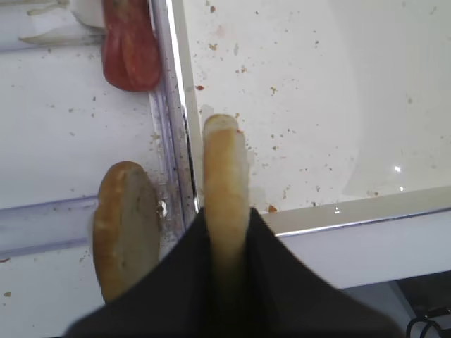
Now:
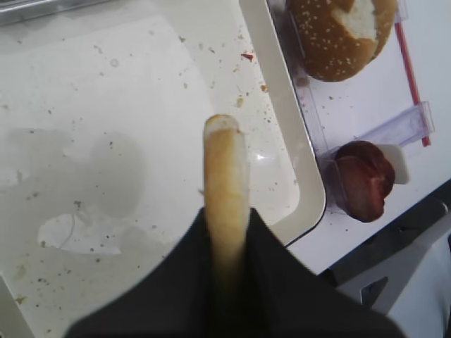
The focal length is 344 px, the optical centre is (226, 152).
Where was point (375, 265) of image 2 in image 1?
out of view
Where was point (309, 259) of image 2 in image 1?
out of view
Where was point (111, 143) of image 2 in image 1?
[318, 43]
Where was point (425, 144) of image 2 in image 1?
out of view
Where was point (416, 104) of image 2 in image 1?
out of view
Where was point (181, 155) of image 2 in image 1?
[379, 75]
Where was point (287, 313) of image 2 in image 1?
on the gripper
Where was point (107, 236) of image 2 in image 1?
[288, 130]
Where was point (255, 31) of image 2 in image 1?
out of view
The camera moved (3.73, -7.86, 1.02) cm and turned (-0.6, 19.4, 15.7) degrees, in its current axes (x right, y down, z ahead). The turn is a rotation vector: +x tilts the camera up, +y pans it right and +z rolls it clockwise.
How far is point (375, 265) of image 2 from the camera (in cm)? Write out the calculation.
Same point in image 1: out of view, so can't triangulate
Depth by eye: about 43.6 cm
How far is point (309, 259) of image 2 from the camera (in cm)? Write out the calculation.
Same point in image 1: out of view, so can't triangulate
Depth by eye: about 33.3 cm
